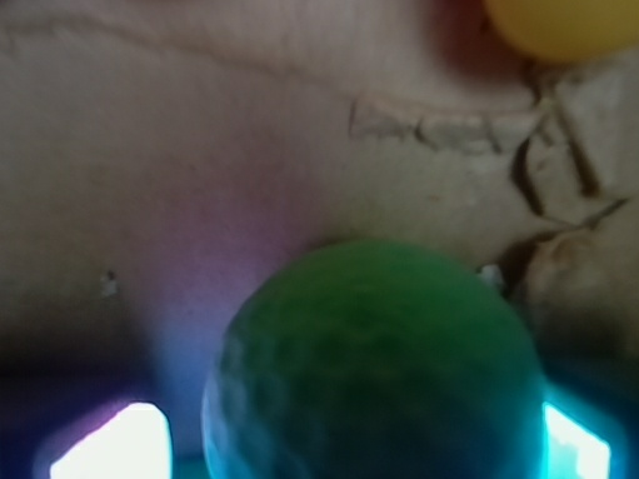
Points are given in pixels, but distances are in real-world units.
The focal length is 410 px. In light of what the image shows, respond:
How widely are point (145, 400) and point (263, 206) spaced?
0.113 feet

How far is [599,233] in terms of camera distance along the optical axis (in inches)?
2.46

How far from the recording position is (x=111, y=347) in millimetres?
59

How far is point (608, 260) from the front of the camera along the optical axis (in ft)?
0.210

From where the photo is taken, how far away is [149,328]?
0.195 feet

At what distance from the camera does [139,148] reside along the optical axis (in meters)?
0.053

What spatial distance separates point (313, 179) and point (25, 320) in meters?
0.046

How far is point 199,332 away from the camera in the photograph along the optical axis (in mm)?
61

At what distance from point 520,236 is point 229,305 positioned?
0.045 meters

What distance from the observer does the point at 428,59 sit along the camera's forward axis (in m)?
0.054

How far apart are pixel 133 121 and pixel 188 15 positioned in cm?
1.5

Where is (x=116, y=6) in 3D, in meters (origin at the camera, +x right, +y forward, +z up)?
(-0.024, 0.048, 0.028)

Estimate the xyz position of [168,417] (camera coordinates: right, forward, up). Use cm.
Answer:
(-2.4, 6.4, -2.8)

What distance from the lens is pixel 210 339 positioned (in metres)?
0.061

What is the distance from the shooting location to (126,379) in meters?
0.060

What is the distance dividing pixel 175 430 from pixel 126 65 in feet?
0.180

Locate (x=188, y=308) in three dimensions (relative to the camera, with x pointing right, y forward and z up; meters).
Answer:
(-0.019, 0.059, -0.010)
